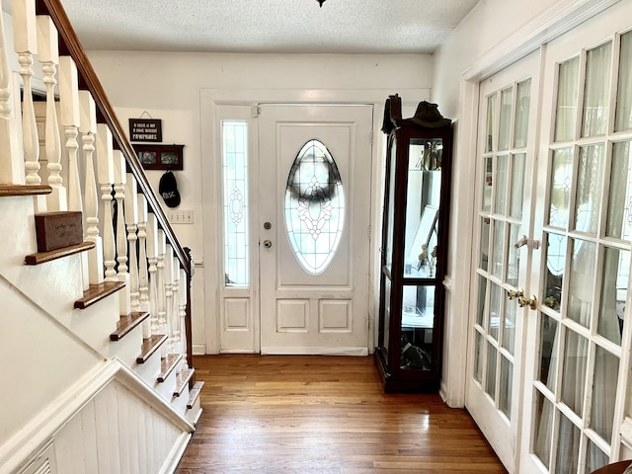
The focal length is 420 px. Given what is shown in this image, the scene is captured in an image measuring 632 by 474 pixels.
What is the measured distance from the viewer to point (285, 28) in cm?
265

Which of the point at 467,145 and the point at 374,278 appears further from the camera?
the point at 374,278

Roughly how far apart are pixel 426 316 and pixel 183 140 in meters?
2.20

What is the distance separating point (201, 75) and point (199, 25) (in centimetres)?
59

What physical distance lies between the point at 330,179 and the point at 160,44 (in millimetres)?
1543

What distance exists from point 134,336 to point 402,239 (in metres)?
1.68

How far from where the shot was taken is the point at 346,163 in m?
3.29

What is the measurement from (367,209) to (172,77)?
1785mm

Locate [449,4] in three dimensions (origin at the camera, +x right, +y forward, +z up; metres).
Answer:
(0.72, 2.29, 1.26)

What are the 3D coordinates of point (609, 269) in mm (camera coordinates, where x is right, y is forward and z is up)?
(953, 1375, -104)

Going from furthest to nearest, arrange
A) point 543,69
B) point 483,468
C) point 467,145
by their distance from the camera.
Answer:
point 467,145 > point 483,468 > point 543,69

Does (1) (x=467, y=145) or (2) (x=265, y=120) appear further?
(2) (x=265, y=120)

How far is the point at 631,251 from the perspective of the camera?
122cm

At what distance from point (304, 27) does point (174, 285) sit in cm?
175

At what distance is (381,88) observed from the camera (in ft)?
10.5

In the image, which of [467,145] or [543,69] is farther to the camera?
[467,145]

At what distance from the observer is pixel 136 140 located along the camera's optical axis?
3211 mm

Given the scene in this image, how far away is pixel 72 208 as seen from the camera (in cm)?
130

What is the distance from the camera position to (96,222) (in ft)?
4.64

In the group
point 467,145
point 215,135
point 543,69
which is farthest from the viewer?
point 215,135

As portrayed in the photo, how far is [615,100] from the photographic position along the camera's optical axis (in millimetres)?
1356

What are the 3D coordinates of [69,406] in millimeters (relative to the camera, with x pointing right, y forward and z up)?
(-697, 1198, -479)

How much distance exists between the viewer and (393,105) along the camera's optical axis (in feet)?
8.93
